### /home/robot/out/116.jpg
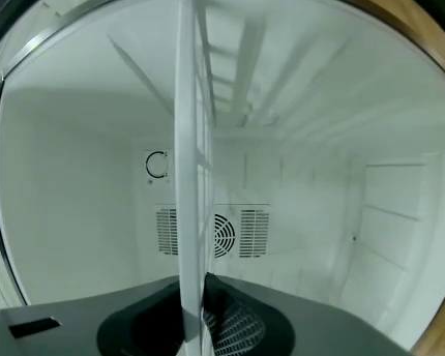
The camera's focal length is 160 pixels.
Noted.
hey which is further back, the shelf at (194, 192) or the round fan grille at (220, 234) The round fan grille
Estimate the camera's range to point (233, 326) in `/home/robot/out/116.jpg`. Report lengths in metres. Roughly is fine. 0.06 metres
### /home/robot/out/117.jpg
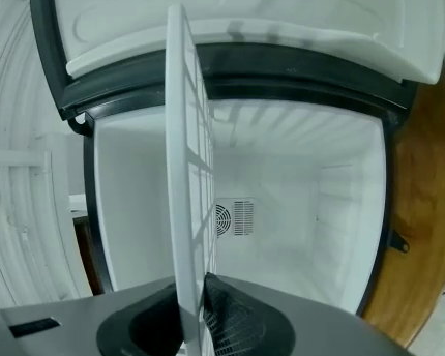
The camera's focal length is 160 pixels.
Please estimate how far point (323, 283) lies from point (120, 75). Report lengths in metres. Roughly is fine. 0.49 metres
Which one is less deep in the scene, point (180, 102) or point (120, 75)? Point (180, 102)
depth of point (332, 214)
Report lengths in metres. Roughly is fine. 0.31 metres
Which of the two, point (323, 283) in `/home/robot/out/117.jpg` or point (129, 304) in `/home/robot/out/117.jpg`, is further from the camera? Point (323, 283) in `/home/robot/out/117.jpg`
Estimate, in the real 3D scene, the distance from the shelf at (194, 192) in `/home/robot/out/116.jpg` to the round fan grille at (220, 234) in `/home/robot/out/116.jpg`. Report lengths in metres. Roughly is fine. 0.20 metres
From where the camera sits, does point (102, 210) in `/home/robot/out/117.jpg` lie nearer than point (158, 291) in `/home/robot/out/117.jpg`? No
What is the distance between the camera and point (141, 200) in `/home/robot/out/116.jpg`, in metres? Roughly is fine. 0.25 metres
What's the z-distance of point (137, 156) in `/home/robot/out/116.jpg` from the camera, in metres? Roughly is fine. 0.25 metres
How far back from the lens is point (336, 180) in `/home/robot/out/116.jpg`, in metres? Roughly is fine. 0.26 metres
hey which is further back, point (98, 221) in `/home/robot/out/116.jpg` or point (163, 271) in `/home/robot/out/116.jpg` Point (163, 271) in `/home/robot/out/116.jpg`
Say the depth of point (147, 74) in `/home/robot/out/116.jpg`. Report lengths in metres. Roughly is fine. 0.10 metres
